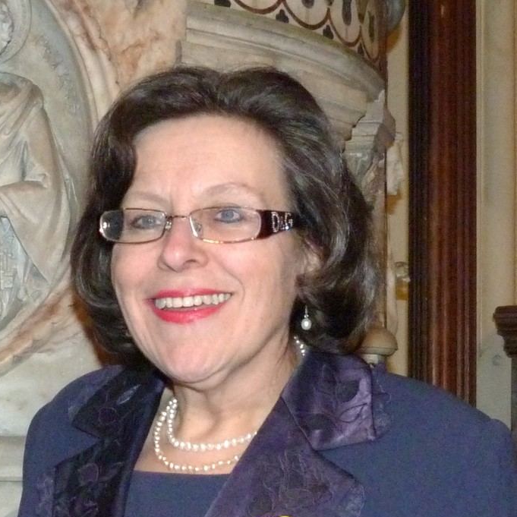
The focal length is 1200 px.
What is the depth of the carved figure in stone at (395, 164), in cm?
290.8
